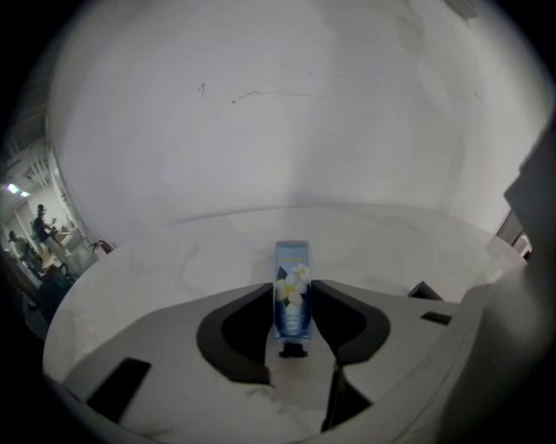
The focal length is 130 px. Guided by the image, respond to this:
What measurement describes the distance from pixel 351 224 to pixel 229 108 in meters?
0.250

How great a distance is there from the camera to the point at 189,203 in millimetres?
247

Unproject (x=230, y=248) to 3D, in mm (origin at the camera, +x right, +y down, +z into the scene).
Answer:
(-58, 32, 154)

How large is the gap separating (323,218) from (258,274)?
0.405 feet

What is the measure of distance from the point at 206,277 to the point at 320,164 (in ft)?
0.700

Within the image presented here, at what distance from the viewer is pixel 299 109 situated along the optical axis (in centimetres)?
14.7

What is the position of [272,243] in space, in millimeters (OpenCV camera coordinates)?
(-7, 26, 157)

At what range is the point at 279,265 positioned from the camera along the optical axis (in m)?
0.117

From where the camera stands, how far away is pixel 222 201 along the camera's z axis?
0.238 m

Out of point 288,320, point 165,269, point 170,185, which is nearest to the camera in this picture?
point 288,320

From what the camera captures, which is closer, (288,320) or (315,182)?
(288,320)

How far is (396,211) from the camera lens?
19.1cm

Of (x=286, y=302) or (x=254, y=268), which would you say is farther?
(x=254, y=268)

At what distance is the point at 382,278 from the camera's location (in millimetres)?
107

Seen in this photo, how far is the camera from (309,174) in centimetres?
19.8

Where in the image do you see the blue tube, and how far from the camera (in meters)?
(292, 286), 0.103 meters

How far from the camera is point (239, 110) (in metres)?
0.153

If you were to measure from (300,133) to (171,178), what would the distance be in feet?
0.844
